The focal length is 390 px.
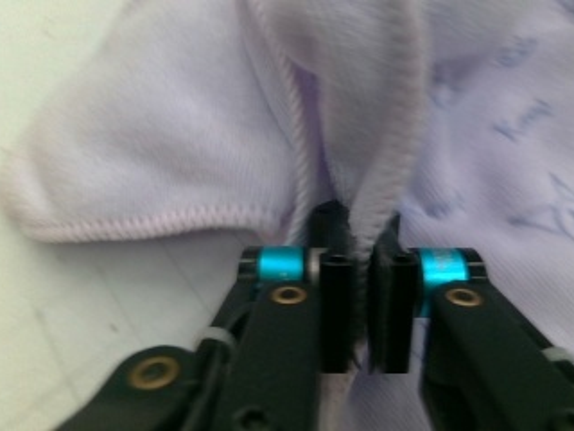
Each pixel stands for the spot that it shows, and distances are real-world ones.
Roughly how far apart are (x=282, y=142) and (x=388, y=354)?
6.4 centimetres

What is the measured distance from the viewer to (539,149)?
11.4cm

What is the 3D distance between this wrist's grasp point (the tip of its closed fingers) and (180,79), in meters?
0.069

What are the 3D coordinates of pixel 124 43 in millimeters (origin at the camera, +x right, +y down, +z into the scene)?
(-52, -55, 128)

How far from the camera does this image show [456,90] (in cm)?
13.6

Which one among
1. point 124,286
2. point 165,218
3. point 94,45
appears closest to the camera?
point 165,218

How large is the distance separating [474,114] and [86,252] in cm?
13.6

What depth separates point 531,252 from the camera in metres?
0.104

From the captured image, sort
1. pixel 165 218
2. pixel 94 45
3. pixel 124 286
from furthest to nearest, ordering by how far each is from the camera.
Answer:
pixel 94 45, pixel 124 286, pixel 165 218

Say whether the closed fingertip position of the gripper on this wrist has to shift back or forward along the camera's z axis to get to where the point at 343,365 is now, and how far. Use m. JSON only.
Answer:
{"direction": "back", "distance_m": 0.031}

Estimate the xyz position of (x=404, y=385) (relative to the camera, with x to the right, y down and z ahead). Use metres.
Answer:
(0.025, 0.037, 0.082)

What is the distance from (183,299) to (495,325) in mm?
87

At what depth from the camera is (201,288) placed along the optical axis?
12.0cm

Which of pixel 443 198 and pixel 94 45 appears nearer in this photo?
pixel 443 198

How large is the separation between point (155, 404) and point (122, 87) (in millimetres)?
94

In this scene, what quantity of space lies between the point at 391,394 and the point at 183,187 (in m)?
0.071

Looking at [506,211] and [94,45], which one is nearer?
[506,211]

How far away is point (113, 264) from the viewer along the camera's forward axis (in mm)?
127

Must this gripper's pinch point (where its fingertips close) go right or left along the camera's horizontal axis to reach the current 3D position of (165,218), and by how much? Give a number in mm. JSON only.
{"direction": "left", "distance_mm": 48}

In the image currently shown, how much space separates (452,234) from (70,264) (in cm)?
11.6

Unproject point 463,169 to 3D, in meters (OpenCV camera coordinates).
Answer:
(0.053, -0.014, 0.113)

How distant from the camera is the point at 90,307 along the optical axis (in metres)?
0.120

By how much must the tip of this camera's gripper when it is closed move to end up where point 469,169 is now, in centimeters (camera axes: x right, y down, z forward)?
(3.8, -2.1, 0.2)

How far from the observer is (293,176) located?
0.108 m

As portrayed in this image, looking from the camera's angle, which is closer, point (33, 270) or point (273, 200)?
point (273, 200)

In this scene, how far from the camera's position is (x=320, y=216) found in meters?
0.097

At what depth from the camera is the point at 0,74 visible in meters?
0.180
